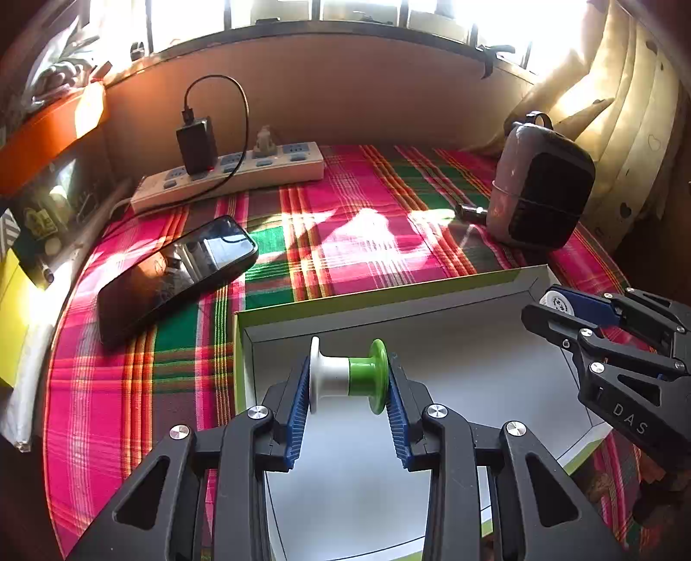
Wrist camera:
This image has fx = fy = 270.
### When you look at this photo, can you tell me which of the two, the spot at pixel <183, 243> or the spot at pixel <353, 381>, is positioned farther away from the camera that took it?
spot at pixel <183, 243>

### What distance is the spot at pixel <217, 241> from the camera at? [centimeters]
21.4

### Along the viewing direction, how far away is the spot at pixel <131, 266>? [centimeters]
19.1

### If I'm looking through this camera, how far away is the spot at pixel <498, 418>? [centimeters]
13.9

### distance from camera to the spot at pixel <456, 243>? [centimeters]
24.3

